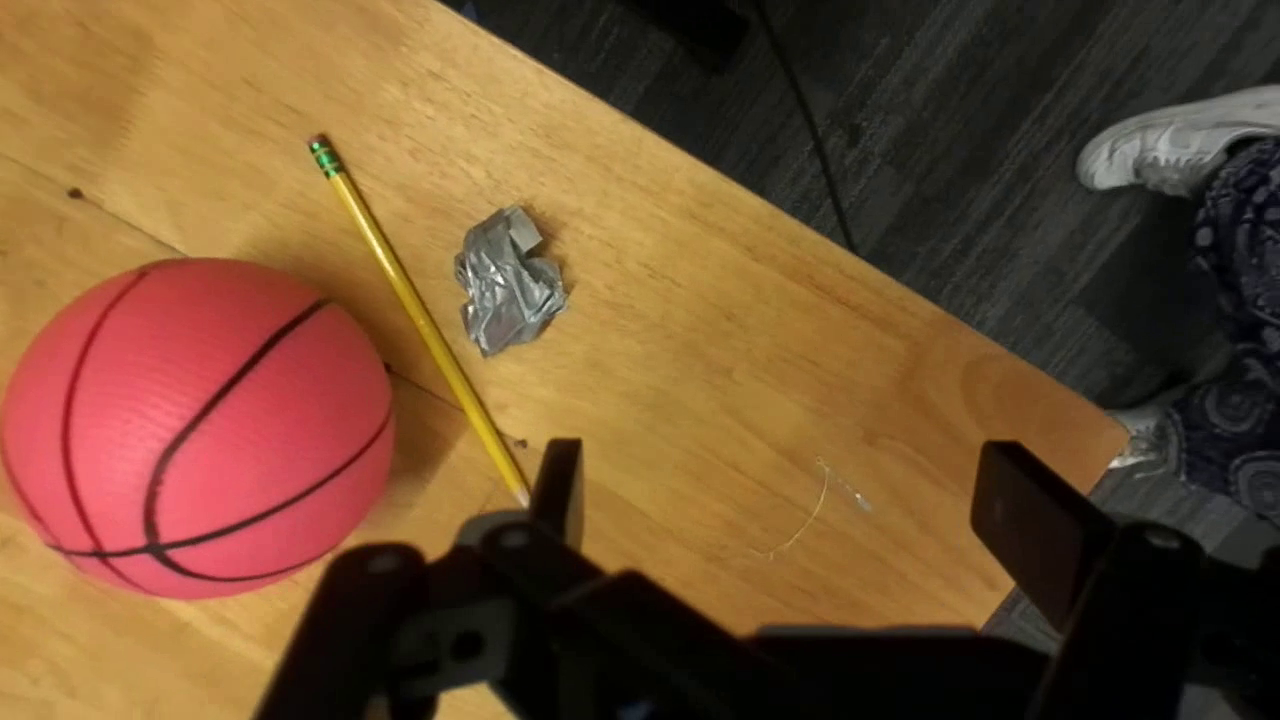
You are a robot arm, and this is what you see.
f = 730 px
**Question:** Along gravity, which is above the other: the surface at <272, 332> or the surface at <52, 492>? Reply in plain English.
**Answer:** The surface at <52, 492> is higher.

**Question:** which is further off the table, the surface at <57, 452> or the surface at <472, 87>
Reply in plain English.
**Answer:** The surface at <57, 452> is higher.

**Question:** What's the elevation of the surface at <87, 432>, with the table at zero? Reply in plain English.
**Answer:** It's 118 mm up.

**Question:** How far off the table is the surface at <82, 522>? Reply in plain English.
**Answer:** Its height is 118 mm.

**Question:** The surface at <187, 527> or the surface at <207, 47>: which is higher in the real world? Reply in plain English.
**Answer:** It's the surface at <187, 527>.

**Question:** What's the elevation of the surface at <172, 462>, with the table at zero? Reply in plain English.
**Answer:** It's 116 mm up.

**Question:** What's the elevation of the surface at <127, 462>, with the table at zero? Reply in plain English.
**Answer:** It's 118 mm up.

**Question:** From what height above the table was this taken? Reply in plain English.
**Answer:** It's 313 mm up.

